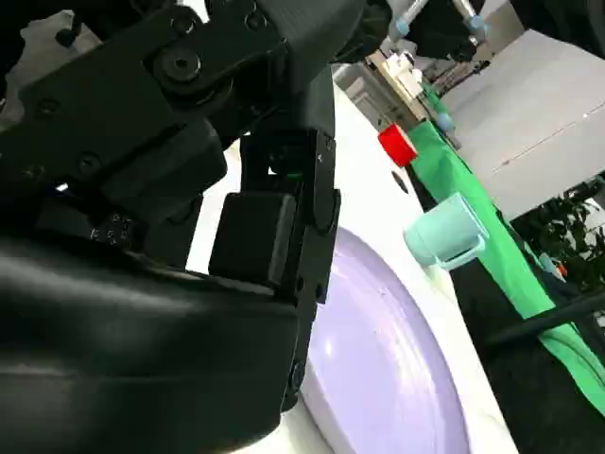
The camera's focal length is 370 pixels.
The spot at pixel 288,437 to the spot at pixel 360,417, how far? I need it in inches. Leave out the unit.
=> 2.4
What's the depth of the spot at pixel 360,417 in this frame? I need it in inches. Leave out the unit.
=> 8.3
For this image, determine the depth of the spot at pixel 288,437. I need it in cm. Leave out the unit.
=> 16.8
